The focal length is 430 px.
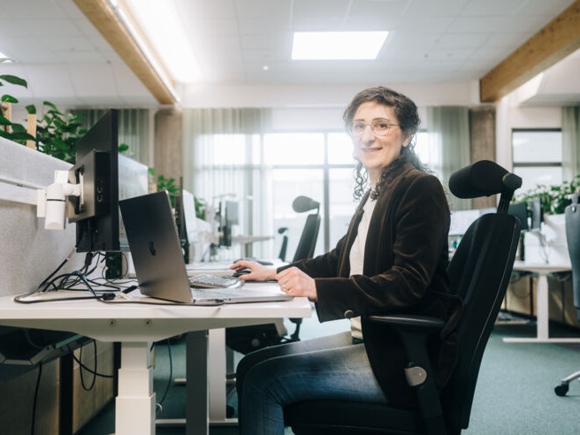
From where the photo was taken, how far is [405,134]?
1.20m

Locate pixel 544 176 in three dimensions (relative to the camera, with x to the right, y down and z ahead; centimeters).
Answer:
(365, -59, 636)

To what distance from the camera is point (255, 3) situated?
4.06m

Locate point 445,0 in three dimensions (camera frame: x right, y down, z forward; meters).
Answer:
(1.44, -2.01, 4.07)

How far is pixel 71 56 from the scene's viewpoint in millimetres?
5169

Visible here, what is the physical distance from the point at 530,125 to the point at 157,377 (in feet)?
19.7

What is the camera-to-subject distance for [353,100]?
125cm

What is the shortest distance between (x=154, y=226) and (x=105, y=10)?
3.53 m

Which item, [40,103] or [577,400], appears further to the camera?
[40,103]

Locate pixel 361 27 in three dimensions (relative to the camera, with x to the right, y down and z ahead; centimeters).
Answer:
(74, -199, 457)

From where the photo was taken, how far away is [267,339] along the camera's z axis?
1880mm

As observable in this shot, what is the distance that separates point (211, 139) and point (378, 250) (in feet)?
17.9

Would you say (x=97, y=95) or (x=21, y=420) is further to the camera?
(x=97, y=95)

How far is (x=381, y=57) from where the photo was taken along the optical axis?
5.31 m

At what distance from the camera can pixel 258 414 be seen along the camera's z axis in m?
0.92

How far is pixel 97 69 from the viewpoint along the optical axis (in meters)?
5.51

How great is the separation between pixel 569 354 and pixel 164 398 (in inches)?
109

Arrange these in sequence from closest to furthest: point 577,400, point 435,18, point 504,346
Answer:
point 577,400 → point 504,346 → point 435,18

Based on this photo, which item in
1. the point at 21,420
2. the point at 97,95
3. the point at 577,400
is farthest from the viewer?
the point at 97,95

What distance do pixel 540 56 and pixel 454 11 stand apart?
1.20 m

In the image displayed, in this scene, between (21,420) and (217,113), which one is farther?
(217,113)

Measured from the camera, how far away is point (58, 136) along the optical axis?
7.41ft

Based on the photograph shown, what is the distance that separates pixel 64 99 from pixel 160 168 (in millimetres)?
1541
